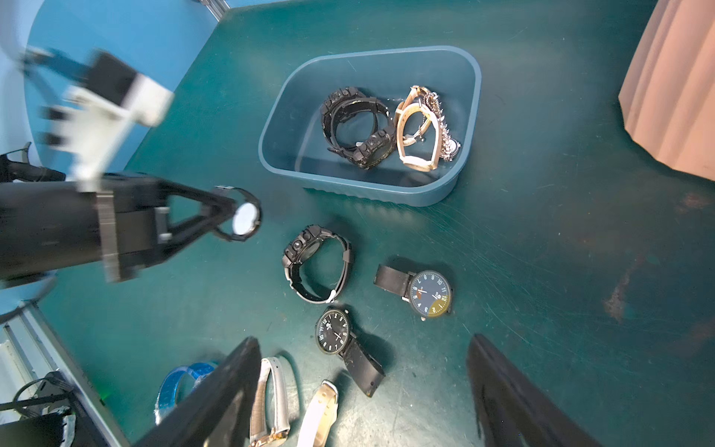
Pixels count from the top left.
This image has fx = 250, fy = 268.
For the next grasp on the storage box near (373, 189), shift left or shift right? Right, I think.
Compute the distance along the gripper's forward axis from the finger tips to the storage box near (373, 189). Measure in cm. 17 cm in the pointing direction.
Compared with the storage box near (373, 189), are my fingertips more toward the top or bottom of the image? The fingertips are nearer the bottom of the image than the storage box near (373, 189).
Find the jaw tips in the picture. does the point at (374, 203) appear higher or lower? The point at (374, 203) is higher in the picture.
